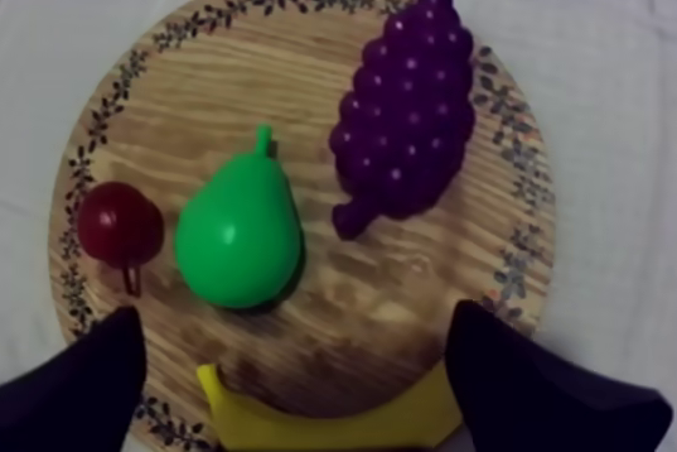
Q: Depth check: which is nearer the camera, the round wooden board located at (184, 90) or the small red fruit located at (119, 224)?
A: the small red fruit
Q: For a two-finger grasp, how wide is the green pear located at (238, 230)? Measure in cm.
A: roughly 6.7 centimeters
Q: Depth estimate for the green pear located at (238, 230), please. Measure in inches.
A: roughly 9.3 inches
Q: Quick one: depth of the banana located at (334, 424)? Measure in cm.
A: roughly 22.4 centimeters
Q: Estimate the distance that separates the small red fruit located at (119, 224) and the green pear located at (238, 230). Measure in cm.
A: roughly 8.6 centimeters
